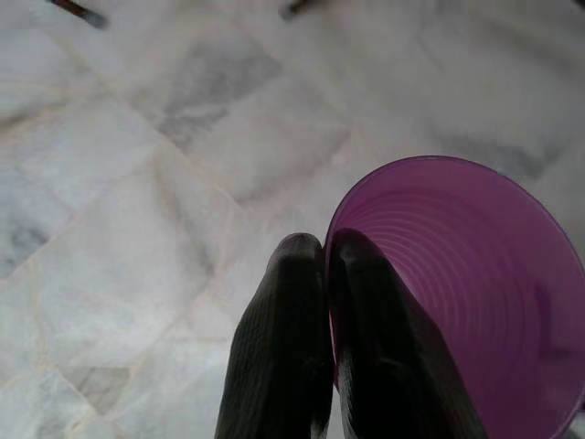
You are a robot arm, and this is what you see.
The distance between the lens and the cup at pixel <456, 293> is 13.0 centimetres.
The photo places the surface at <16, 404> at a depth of 72.5 centimetres.
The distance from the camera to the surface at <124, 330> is 71.5 centimetres.
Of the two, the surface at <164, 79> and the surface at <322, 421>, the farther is the surface at <164, 79>.
